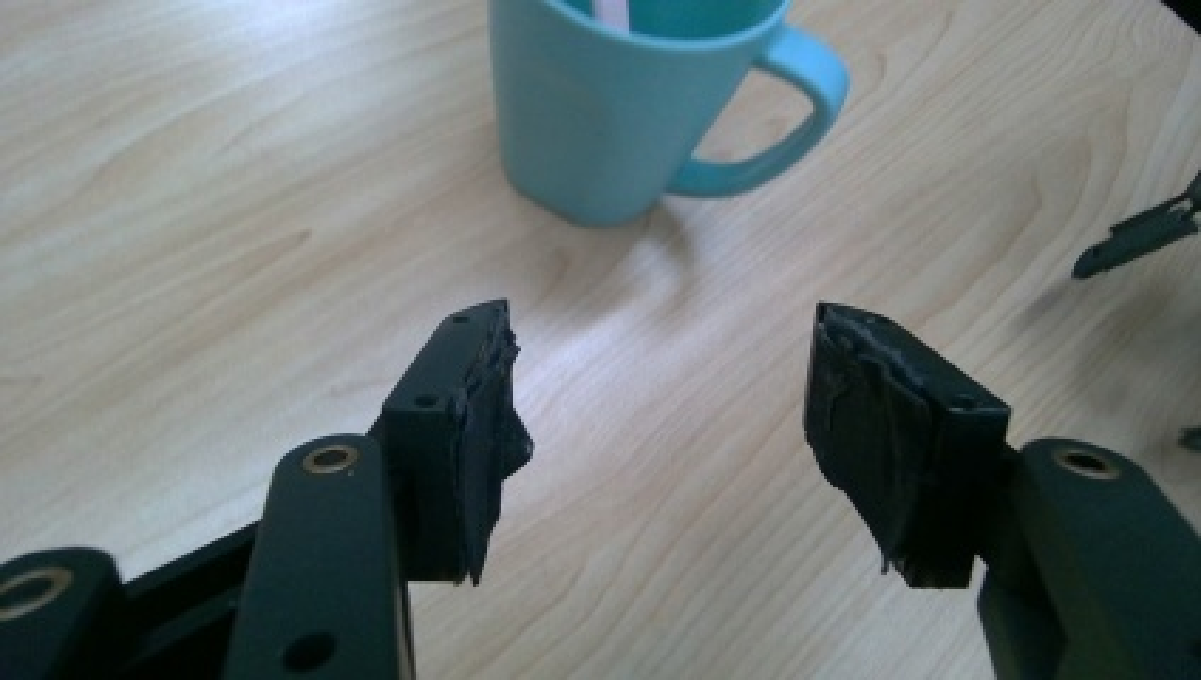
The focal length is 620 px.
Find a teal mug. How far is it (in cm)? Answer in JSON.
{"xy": [616, 94], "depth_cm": 17.4}
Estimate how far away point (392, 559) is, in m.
0.057
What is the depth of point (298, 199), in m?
0.228
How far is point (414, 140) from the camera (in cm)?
24.7
